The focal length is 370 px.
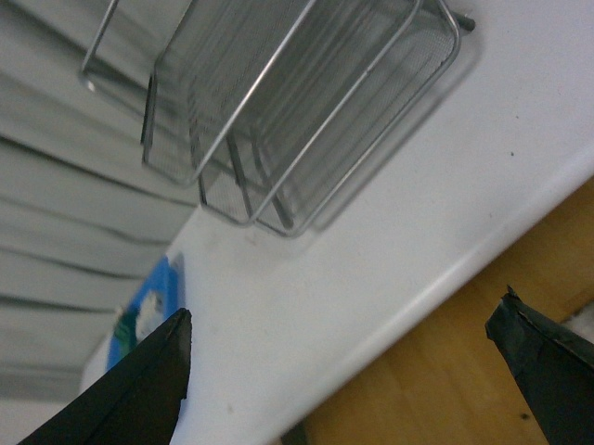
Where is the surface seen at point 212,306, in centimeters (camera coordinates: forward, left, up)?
(55.7, 12.9, -12.0)

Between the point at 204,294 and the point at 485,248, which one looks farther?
the point at 204,294

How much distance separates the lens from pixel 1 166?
1.826ft

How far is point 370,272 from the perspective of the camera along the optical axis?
1.127 feet

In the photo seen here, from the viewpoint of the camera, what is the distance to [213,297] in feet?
1.849

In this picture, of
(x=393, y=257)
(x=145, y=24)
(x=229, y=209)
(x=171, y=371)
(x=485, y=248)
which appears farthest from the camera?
(x=145, y=24)

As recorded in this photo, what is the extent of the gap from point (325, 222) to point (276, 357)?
15.9 cm

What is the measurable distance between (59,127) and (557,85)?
2.045 feet

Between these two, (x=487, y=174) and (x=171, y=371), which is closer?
(x=171, y=371)

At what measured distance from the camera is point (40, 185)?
1.964 ft

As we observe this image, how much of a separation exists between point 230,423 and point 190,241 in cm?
35.6

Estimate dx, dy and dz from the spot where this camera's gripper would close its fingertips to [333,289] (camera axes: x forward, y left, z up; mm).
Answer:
(273, -29, -41)

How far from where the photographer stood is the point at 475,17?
343mm

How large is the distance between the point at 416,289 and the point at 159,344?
0.836ft

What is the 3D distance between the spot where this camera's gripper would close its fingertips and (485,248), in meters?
0.217

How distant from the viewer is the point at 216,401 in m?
0.472

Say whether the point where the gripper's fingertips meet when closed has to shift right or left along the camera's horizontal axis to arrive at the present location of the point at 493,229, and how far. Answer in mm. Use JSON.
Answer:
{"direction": "right", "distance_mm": 136}

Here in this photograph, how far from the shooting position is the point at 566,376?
0.076 metres

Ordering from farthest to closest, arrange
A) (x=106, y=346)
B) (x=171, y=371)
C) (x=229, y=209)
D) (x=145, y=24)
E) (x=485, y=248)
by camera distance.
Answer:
(x=106, y=346), (x=145, y=24), (x=229, y=209), (x=485, y=248), (x=171, y=371)

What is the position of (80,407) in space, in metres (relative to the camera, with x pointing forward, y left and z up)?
(0.066, 0.039, -0.033)

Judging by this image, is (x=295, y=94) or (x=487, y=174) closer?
(x=487, y=174)

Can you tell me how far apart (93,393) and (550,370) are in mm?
94

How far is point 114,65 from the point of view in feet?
1.728

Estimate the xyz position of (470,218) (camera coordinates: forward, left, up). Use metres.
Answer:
(0.285, -0.134, 0.007)

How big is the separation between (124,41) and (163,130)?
0.208 m

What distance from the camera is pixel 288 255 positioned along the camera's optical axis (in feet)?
1.471

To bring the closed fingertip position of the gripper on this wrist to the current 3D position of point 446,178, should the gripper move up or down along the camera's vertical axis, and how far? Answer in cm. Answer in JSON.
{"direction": "up", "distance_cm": 6.4}
